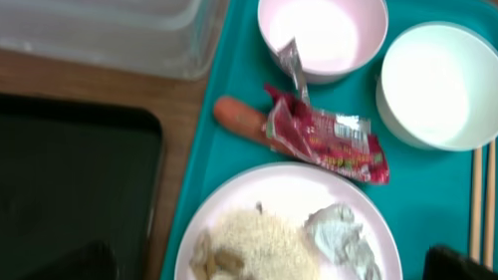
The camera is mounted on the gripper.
### To spot the red snack wrapper near the end of an edge-to-edge sweep of the photo, should the sweep begin at the right or left edge?
left

### Would pulling the red snack wrapper to the left bring it closer to the centre of the photo?
yes

